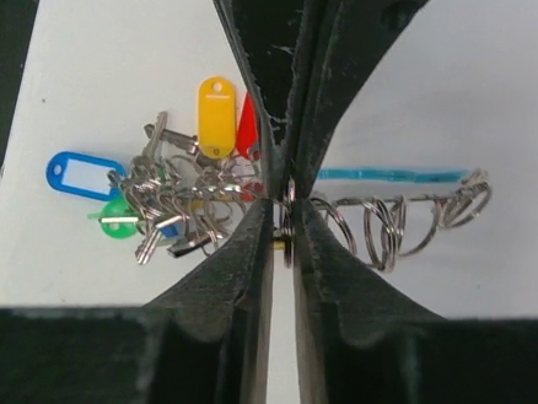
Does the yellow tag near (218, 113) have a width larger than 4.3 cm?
no

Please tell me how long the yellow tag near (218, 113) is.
5.1 cm, roughly.

